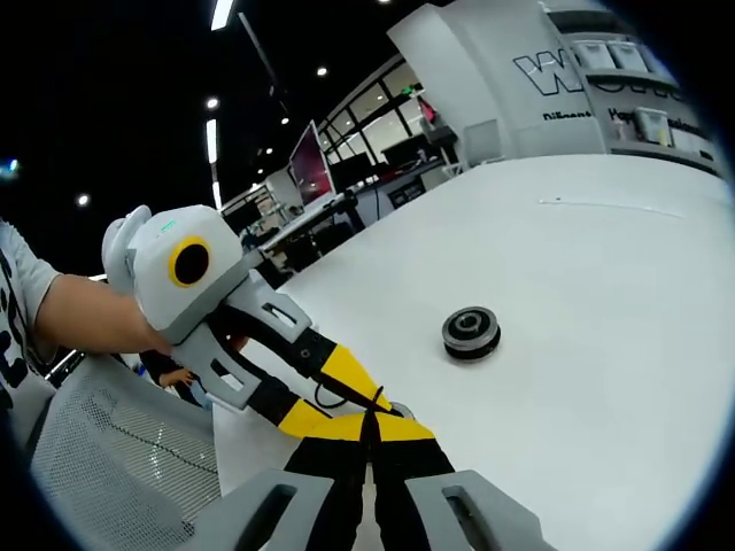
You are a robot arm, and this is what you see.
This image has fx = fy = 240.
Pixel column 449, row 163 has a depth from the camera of 82.9 inches.
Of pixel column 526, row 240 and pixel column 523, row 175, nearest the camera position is pixel column 526, row 240.
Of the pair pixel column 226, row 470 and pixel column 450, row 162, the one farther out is pixel column 450, row 162.
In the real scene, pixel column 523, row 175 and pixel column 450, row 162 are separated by 76.3 inches, point to point.
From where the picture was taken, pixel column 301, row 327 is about 5.5 inches away.
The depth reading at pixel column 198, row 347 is 4.7 inches.
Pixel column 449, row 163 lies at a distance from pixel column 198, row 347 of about 100.9 inches.
